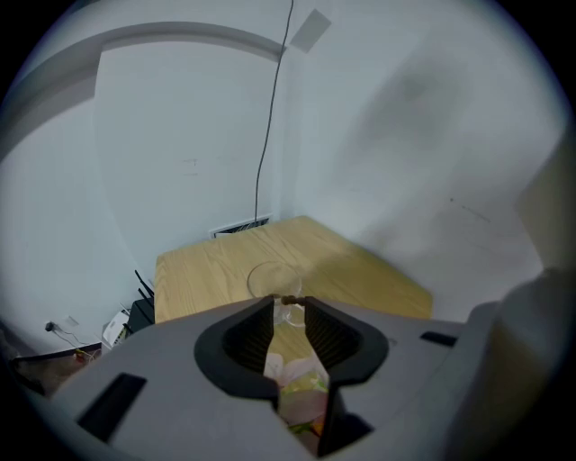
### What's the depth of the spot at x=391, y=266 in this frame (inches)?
Roughly 15.9 in.

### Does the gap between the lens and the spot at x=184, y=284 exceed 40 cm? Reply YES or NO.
NO

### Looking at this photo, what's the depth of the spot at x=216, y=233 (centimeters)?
Looks like 57.3 cm.

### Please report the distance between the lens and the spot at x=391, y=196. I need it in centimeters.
35.4 cm, roughly.

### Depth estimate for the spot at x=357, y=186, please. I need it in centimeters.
Somewhere near 43.2 cm.

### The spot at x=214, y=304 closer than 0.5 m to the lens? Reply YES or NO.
YES

